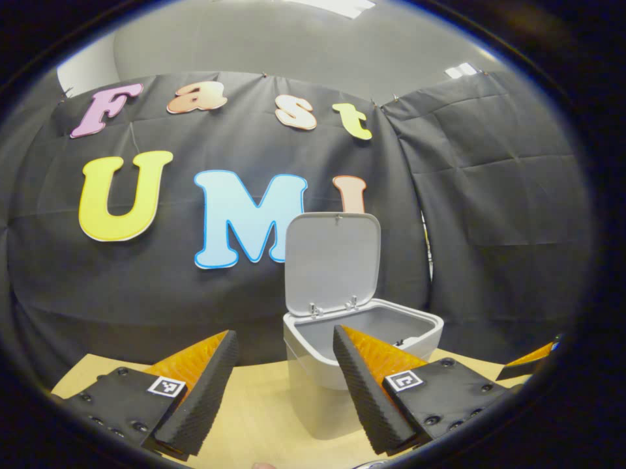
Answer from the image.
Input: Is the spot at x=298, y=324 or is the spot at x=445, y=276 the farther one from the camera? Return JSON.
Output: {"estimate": "spot at x=445, y=276"}
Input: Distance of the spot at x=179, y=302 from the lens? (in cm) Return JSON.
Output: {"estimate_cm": 49.2}
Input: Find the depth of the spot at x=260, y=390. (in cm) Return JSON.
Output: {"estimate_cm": 38.2}
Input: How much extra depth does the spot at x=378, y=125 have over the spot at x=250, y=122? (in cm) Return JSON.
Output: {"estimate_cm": 38.9}
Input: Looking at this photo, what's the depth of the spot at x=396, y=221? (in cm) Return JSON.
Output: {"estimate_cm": 98.7}
